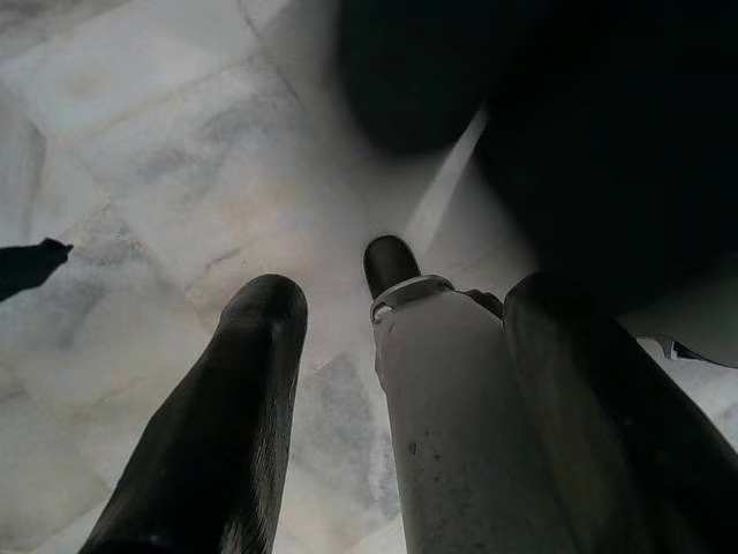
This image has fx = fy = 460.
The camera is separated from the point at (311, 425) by 63.0 cm.
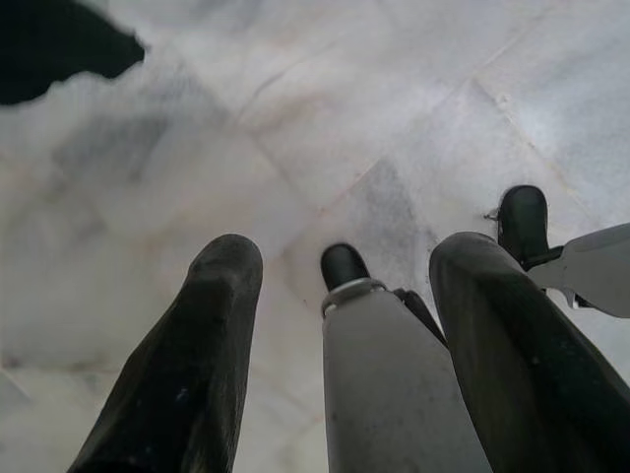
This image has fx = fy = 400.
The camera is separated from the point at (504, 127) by 59.2 cm.
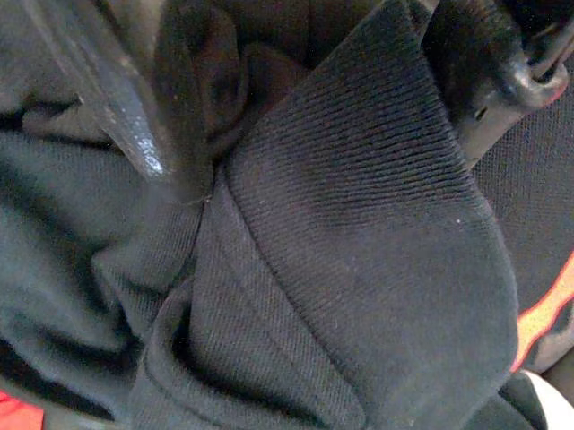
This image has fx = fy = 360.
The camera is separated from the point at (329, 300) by 7.7 cm.
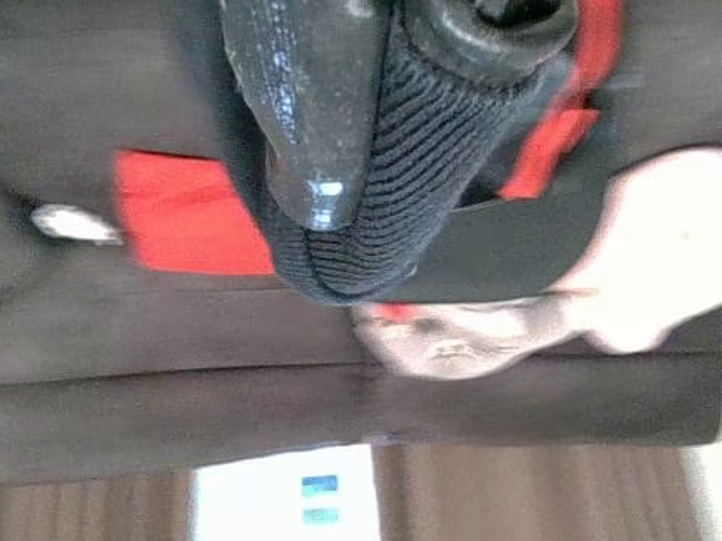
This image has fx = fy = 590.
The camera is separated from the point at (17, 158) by 90.3 cm.
